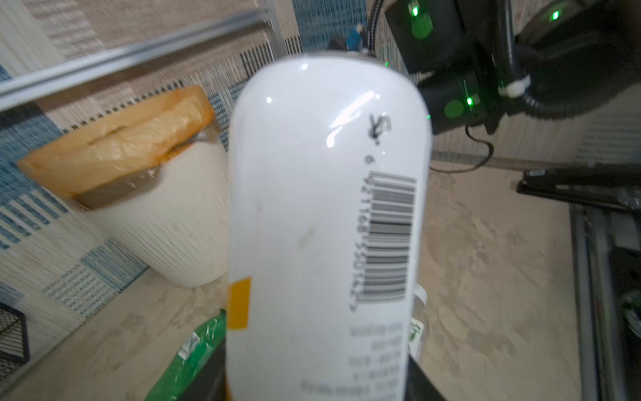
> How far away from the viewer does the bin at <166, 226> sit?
354mm
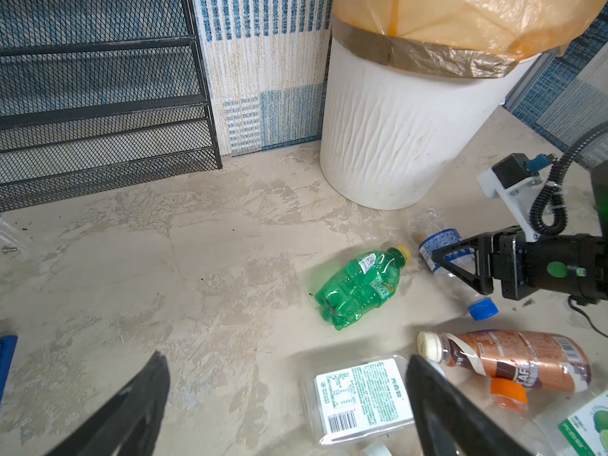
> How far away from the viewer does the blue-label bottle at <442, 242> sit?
377mm
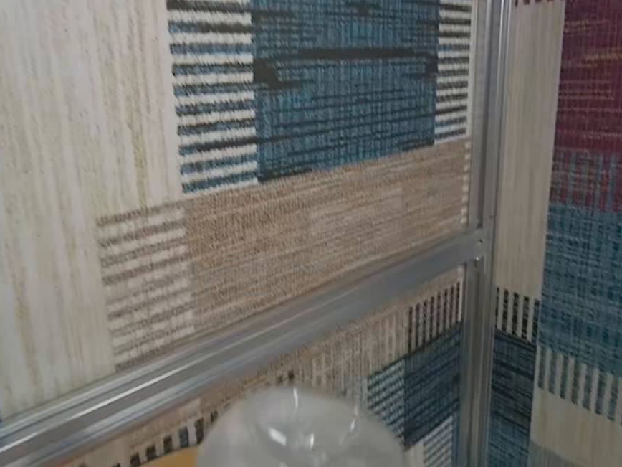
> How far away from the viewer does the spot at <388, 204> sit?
538mm
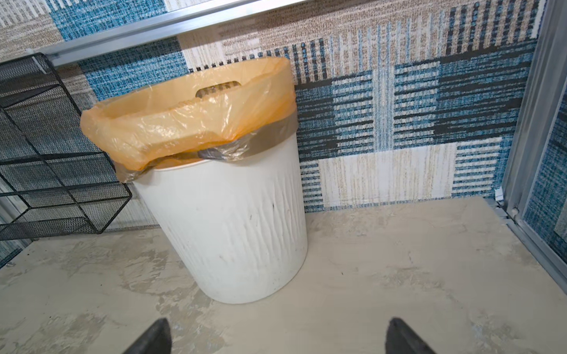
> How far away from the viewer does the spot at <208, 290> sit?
412mm
